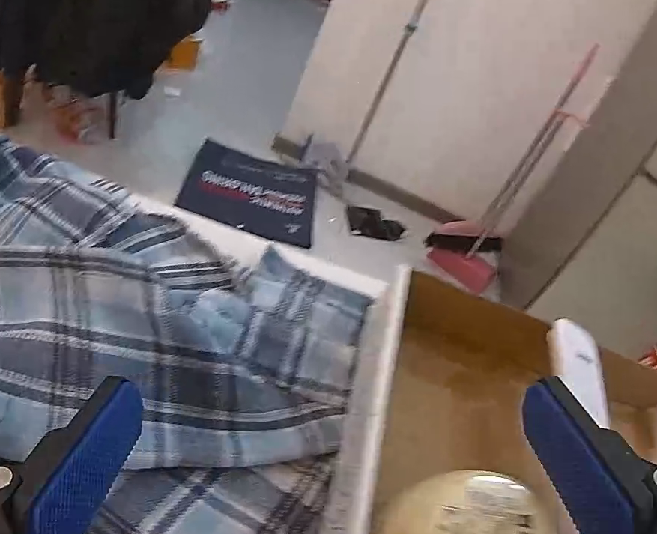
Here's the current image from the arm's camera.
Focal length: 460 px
Identify the one closer to the camera: the spot at column 242, row 137 or the spot at column 556, row 124. Tell me briefly.

The spot at column 556, row 124, by the look of it.

Range to the spot at column 449, row 79 (cm)? Tell me briefly.

136.5 centimetres, roughly.

Guess how far the spot at column 24, row 17 is from the lens. Answer in cm. Tell me briefly.

Maybe 89.8 centimetres.

Tell me if the spot at column 336, row 445 is beyond 9 centimetres from the camera. (yes/no)

Yes.

How far is the spot at column 564, row 276 away from the spot at column 336, row 445 (cm)? Tell me briefly.

Approximately 120.9 centimetres.

